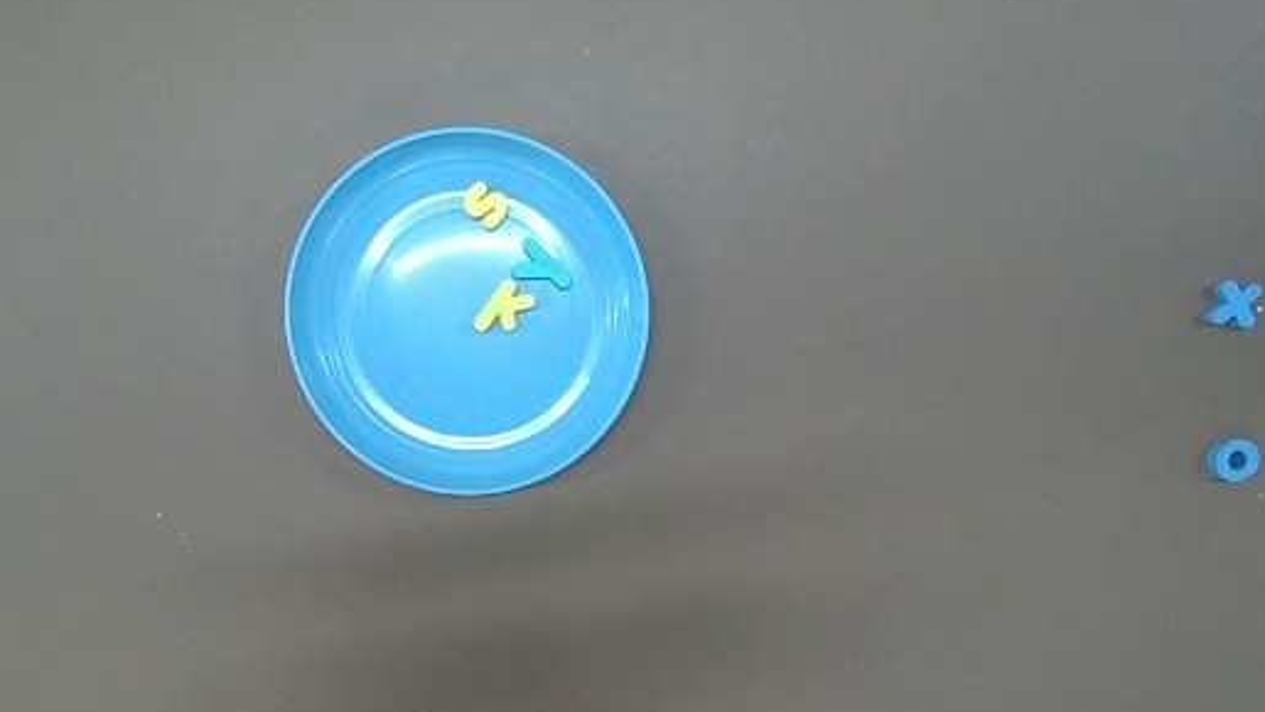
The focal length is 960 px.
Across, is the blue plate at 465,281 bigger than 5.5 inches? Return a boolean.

true

